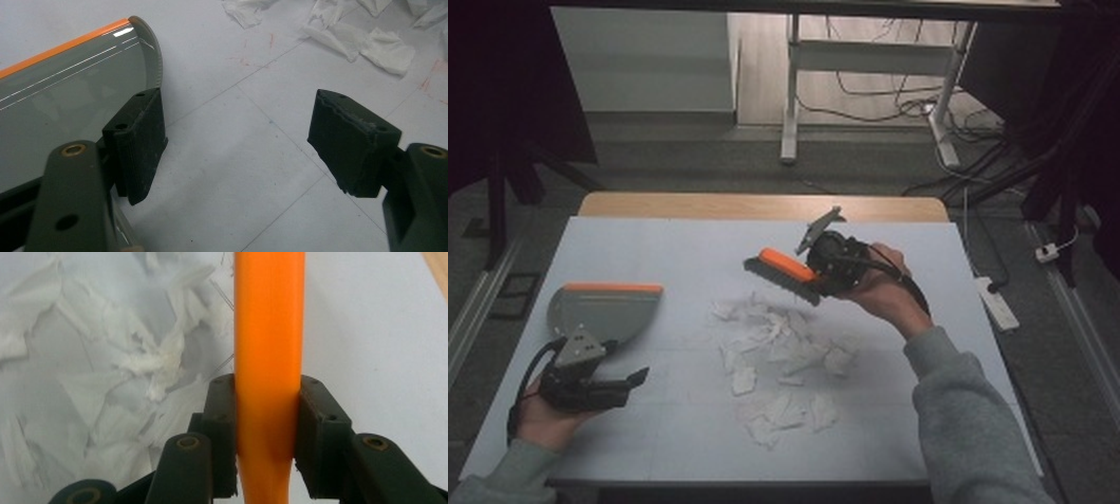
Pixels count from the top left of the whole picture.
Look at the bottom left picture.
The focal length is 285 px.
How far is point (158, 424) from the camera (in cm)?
18.9
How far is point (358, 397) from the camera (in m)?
0.222
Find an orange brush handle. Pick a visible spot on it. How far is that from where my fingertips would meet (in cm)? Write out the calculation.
Where the fingertips would meet: at (261, 399), depth: about 11.2 cm
Orange brush handle: at (270, 337), depth: about 8.8 cm
Ahead = object depth - fingertip depth = 8.8 - 11.2 = -2.4 cm
Right of the fingertips: about 0.1 cm
Down from the fingertips: about -2.0 cm
Total distance = sqrt(ahead^2 + right^2 + down^2) = sqrt((-2.4)^2 + 0.1^2 + (-2.0)^2) = 3.1 cm
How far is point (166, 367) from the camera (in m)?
0.197
